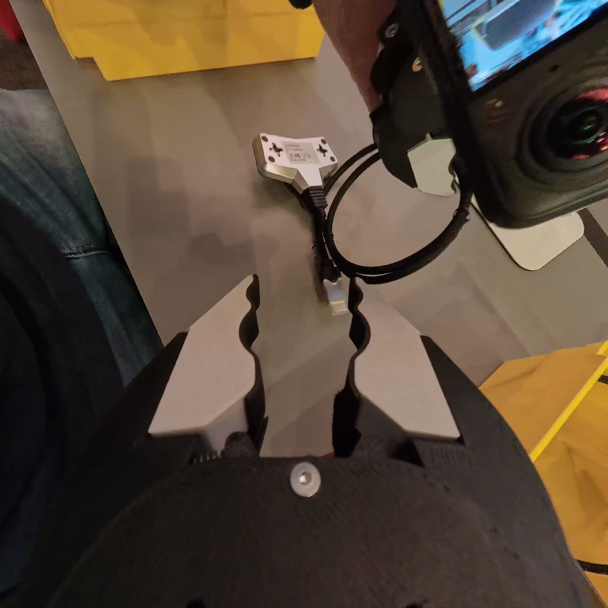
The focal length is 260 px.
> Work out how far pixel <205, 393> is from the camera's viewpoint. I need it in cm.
7.0 cm
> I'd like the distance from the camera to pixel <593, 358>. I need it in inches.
7.8 in
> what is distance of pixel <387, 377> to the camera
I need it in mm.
76 mm
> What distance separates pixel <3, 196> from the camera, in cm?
23.6 cm
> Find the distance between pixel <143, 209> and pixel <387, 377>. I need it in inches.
10.7 in
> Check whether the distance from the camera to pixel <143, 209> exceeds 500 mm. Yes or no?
No
